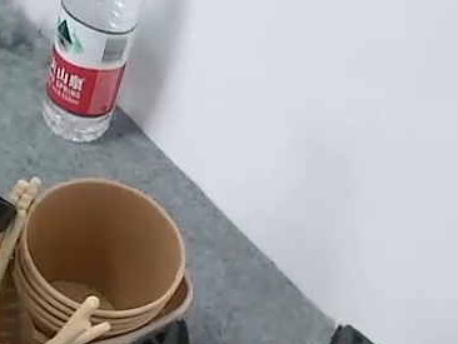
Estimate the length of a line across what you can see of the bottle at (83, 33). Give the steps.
Real size ≈ 6.0 cm
Opposite edges: (56, 26), (131, 46)
Apparent size = √((131 - 56)² + (46 - 26)²) = 78 px
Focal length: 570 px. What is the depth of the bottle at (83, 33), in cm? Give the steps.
Distance = focal length · real size / apparent size = 570 · 6.0 / 78 = 43.8 cm
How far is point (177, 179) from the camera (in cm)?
54.9
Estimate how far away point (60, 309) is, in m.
0.243
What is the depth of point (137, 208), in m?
0.292
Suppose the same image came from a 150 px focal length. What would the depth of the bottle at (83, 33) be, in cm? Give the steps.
Distance = focal length · real size / apparent size = 150 · 6.0 / 78 = 11.5 cm
